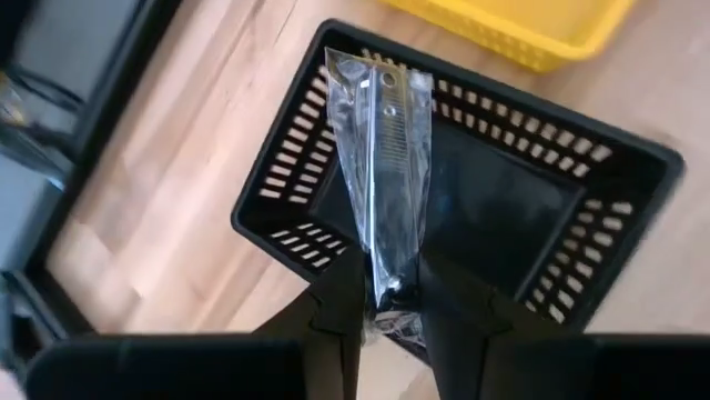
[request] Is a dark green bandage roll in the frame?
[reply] No.
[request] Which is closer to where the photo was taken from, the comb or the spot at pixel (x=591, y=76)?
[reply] The comb.
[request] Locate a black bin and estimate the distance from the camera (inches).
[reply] (x=466, y=211), 7.5 in
